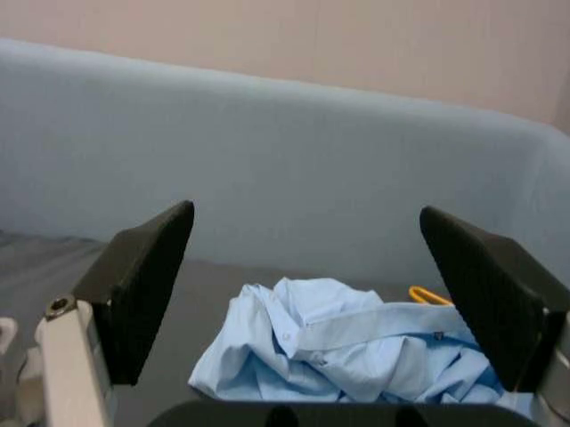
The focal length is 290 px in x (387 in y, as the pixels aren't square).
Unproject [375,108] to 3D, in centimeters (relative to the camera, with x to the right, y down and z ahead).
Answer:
(23.3, -20.1, 72.6)

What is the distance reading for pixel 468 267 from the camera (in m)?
0.10

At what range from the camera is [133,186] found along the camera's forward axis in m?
0.77

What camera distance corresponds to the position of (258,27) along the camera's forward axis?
794 mm

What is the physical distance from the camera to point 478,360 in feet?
1.39

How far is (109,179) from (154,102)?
0.655 feet

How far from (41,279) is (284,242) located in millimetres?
532

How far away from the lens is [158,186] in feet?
2.52

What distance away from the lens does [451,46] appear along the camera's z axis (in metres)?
0.80

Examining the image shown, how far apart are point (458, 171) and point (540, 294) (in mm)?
784

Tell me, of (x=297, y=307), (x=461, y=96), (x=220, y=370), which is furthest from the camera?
(x=461, y=96)

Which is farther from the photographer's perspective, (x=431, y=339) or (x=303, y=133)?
(x=303, y=133)

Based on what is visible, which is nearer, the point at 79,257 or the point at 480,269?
the point at 480,269

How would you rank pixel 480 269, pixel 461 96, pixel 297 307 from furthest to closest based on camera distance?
1. pixel 461 96
2. pixel 297 307
3. pixel 480 269

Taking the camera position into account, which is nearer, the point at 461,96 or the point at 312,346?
the point at 312,346

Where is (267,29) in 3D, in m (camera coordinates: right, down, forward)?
(-0.040, -0.383, 0.796)

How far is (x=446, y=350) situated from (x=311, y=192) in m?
0.42

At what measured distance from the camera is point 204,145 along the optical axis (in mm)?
745

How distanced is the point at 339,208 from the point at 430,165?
0.805 feet

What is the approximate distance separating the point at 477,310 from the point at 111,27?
0.98 m

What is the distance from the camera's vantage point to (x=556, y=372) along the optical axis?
7.5cm

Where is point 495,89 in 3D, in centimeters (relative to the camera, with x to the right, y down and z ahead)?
(61.4, -27.4, 83.3)

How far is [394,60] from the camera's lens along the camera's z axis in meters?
0.81
